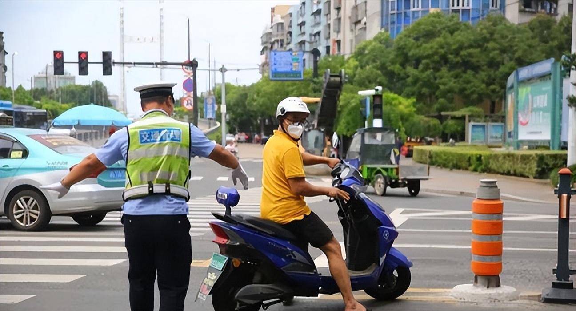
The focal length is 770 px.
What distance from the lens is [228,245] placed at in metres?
5.88

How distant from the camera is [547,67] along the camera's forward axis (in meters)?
30.0

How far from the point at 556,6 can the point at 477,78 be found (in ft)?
70.4

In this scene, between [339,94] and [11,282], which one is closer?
[11,282]

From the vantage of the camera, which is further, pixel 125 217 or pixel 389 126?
pixel 389 126

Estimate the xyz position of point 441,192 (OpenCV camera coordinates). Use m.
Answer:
(4.56, 1.11, 22.98)

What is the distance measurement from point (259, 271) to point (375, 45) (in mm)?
62318

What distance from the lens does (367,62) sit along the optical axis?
66.6 m

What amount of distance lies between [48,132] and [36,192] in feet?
4.69

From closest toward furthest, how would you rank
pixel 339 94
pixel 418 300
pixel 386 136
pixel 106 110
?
pixel 418 300, pixel 386 136, pixel 106 110, pixel 339 94

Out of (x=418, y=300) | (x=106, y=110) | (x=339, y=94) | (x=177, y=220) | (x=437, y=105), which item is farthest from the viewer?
(x=437, y=105)

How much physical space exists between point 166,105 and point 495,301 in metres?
3.81

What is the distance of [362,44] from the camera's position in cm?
7100

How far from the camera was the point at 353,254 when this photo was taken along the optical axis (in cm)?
652

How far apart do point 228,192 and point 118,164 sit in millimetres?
6385

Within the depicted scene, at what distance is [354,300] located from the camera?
20.5 feet

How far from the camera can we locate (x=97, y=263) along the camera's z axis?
8953mm

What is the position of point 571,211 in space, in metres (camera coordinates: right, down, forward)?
(6.19, 1.22, 16.89)

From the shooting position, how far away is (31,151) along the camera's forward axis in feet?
38.5

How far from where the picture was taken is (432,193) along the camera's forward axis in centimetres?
2273

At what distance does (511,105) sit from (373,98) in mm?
11840

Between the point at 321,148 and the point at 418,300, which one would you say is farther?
the point at 321,148

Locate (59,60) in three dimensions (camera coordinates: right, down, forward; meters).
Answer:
(-10.33, -4.28, 35.00)
